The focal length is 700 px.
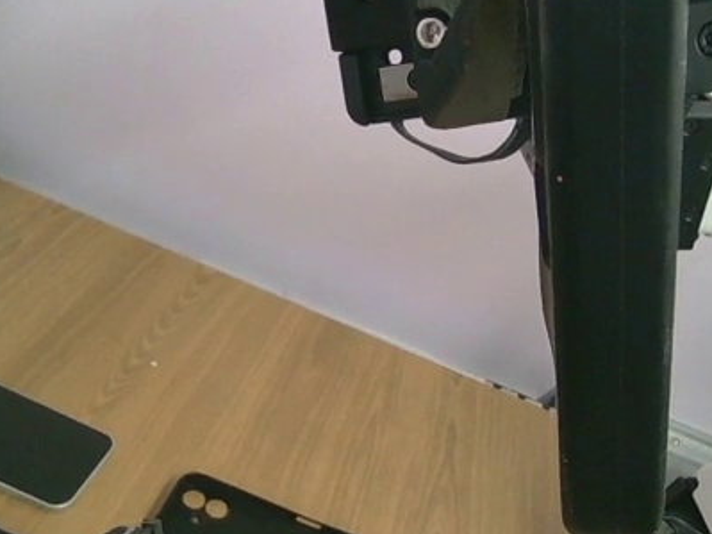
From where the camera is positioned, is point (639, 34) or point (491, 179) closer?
point (639, 34)

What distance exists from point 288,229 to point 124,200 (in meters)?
0.184

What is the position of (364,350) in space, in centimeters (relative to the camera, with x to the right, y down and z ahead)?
(1.0, 8.5, 70.3)

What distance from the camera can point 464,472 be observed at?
1.997 ft

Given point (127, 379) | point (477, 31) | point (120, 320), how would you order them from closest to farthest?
point (477, 31) < point (127, 379) < point (120, 320)

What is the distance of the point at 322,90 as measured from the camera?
67.2cm

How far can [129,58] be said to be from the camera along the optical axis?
2.296 ft

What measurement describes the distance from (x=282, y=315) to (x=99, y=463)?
259 millimetres

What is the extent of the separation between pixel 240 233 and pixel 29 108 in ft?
0.820

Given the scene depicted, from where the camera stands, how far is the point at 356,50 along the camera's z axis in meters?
0.182

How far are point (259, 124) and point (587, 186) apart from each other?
65.2cm

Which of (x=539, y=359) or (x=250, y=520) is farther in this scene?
(x=539, y=359)

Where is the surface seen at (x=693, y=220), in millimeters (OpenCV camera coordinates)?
(131, -18, 266)

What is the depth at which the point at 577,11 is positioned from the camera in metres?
0.067

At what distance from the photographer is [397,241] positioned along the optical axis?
2.382 feet

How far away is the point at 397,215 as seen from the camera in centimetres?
71.4

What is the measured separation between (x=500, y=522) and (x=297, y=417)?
0.639 feet

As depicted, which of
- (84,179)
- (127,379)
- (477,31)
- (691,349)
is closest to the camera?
(477,31)

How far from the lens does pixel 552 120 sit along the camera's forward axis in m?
0.071

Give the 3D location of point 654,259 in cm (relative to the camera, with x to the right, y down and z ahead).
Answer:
(3.2, -0.1, 7.4)

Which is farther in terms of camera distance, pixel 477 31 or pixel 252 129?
pixel 252 129

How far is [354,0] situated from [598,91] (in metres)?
0.122

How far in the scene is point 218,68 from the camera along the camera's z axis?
68.5cm
